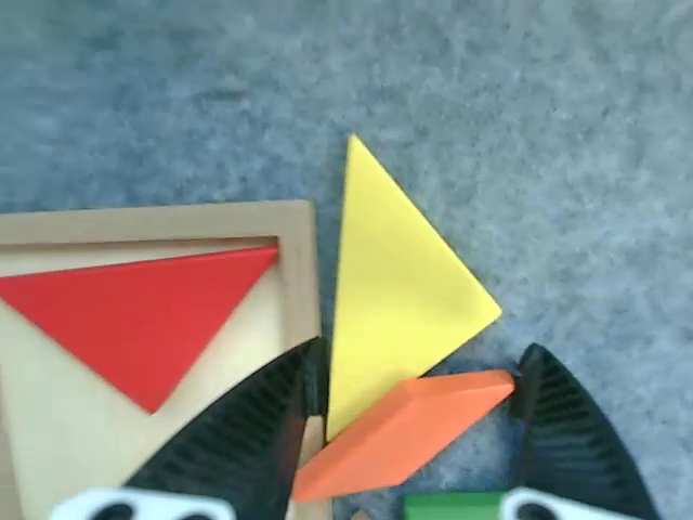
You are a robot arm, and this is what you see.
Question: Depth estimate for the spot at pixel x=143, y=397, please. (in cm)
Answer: 15.7

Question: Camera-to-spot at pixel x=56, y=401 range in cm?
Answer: 16.8

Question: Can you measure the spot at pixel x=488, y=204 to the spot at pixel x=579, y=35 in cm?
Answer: 5.5

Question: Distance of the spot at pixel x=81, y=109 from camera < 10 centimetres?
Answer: No.

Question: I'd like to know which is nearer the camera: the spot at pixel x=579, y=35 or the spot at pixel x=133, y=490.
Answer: spot at pixel x=133, y=490

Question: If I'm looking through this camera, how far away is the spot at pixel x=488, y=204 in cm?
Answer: 15.2

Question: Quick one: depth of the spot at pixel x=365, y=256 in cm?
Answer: 14.5

